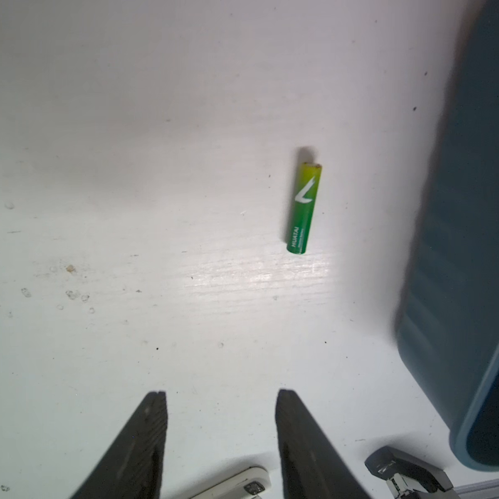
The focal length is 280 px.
tip-to-green battery offset ... Right 0.038 metres, up 0.043 metres, forward 0.065 metres.
